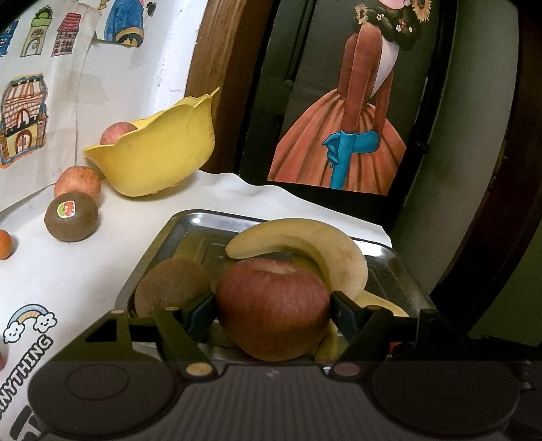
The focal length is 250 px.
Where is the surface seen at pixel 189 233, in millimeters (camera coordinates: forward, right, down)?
(286, -99, -3)

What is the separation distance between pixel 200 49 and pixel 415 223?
133.2cm

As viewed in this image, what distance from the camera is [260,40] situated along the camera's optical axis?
0.516 m

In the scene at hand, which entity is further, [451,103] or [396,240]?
[396,240]

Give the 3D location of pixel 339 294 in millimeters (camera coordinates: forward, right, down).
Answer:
(136, 37, 33)

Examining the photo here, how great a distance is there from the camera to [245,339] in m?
0.125

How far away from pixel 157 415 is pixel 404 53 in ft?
3.634

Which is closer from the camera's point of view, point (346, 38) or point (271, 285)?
point (271, 285)

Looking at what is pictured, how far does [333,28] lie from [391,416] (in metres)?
0.866

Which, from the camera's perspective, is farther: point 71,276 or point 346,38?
point 346,38

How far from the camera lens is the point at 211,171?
541 millimetres

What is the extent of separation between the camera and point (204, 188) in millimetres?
413

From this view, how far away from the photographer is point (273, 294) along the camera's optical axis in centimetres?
12.4

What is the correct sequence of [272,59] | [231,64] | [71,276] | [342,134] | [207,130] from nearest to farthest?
[71,276], [207,130], [231,64], [272,59], [342,134]

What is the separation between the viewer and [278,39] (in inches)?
21.19

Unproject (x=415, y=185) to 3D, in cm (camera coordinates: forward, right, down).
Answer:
(131.9, 85.7, -30.5)

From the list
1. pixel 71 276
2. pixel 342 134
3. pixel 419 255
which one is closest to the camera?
pixel 71 276

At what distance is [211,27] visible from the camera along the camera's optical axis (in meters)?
0.355

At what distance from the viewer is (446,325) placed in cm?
7.6

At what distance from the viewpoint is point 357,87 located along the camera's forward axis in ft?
2.303

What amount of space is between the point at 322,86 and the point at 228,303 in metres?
0.753

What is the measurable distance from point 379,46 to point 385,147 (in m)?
0.409

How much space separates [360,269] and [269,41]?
0.662 meters
